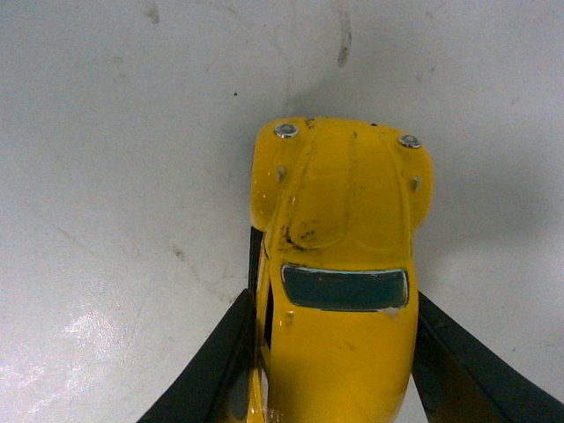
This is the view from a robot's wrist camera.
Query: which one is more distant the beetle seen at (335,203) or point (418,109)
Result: Point (418,109)
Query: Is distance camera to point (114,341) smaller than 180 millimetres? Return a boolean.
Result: True
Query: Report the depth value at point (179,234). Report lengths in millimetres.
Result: 103 millimetres
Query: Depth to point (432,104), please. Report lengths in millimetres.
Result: 106 millimetres
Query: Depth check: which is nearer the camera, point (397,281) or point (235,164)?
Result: Point (397,281)
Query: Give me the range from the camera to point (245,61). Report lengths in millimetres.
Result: 95 millimetres
